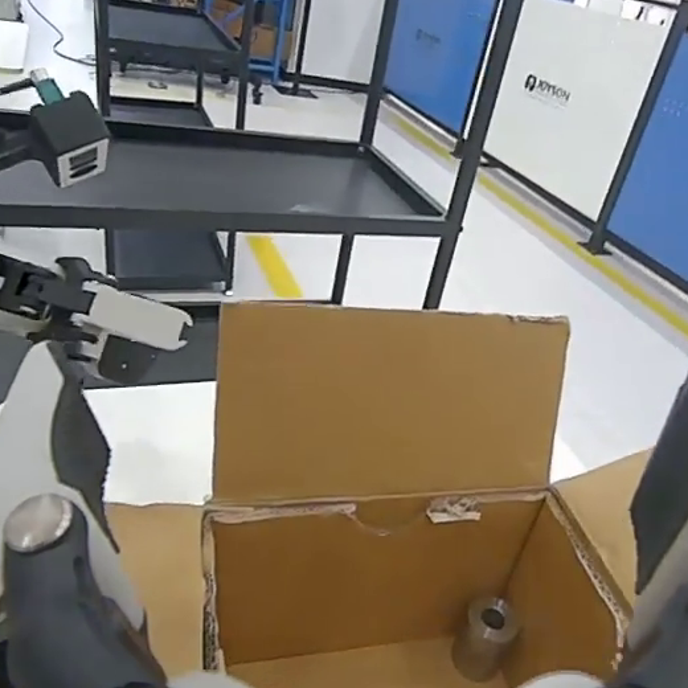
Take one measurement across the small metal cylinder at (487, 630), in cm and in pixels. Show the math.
True size ≈ 6.0 cm
Opposite edges: (465, 676), (503, 600)
Size in pixels = √((503 − 465)² + (676 − 600)²) = 85 px
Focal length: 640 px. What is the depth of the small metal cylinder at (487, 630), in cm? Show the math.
Depth = focal length × true size ÷ size in pixels = 640 × 6.0 ÷ 85 = 45.2 cm
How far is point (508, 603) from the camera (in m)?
0.468
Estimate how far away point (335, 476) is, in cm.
39.1
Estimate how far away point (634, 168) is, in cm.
290.9
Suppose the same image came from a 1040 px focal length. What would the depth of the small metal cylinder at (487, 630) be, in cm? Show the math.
Depth = focal length × true size ÷ size in pixels = 1040 × 6.0 ÷ 85 = 73.4 cm
